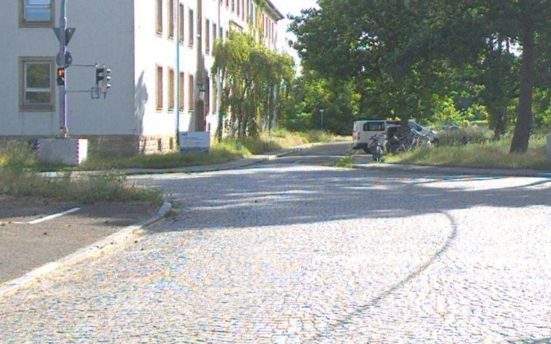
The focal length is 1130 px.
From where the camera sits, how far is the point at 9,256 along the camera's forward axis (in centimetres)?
1422

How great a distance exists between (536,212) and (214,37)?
55.4 metres

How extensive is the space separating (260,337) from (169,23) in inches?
1973

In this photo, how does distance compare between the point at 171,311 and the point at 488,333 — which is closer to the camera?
the point at 488,333

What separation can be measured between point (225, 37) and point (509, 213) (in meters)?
59.6

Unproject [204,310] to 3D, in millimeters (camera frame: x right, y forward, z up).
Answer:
(-588, 9767, -1112)

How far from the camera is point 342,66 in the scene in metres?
57.0

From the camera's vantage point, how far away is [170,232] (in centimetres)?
1737

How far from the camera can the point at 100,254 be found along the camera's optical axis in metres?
15.1

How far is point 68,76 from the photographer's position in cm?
5022

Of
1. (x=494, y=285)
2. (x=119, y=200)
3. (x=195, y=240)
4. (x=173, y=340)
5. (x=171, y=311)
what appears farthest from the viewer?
(x=119, y=200)

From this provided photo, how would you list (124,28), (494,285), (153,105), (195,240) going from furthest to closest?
1. (153,105)
2. (124,28)
3. (195,240)
4. (494,285)

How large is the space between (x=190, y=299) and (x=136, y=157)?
38.5 meters

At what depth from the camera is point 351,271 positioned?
11846 mm

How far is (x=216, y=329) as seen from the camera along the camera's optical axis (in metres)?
8.70

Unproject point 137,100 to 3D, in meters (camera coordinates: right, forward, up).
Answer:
(-5.94, 50.51, 2.98)

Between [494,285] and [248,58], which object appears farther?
[248,58]

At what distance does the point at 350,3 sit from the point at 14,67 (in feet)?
52.6

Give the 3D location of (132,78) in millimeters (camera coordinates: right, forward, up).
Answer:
(-6148, 50127, 3888)

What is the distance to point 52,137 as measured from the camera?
50470 mm

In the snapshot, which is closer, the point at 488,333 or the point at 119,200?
the point at 488,333

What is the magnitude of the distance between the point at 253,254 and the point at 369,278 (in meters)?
2.88

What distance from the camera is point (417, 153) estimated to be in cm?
4468
